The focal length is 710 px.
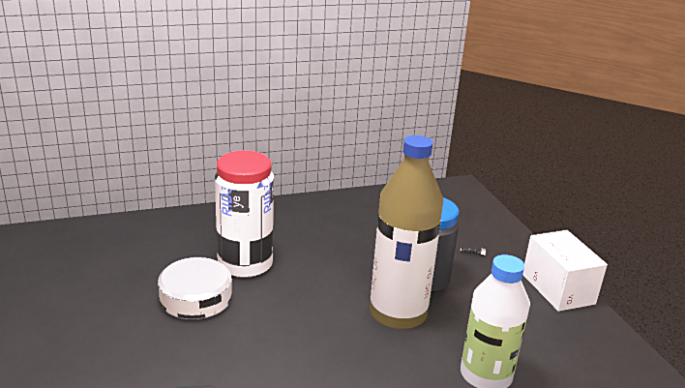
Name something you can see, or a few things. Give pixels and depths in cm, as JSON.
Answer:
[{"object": "bottle", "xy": [495, 326], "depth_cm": 70.4}, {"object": "jar", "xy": [244, 213], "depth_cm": 84.1}, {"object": "box", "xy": [564, 270], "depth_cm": 84.8}]

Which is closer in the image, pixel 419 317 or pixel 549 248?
pixel 419 317

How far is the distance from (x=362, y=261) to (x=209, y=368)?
0.272 m

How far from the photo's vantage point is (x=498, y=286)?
2.291 ft

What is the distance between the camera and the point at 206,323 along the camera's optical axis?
2.655 feet

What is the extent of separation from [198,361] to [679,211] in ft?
7.571

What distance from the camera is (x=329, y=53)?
3.678 ft

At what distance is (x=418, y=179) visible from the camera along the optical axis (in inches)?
29.45

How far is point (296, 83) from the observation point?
1.127 m

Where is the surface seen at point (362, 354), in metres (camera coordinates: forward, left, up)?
(0.779, -0.022, -0.176)

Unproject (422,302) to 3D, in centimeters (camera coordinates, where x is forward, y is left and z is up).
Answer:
(81.5, -9.1, -12.4)

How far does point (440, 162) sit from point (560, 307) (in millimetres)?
472

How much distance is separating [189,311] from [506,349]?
349mm

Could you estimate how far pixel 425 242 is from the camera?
771 mm

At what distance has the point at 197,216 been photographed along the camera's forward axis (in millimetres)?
1018

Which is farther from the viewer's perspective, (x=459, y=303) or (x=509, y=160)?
(x=509, y=160)

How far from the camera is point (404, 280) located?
2.592ft
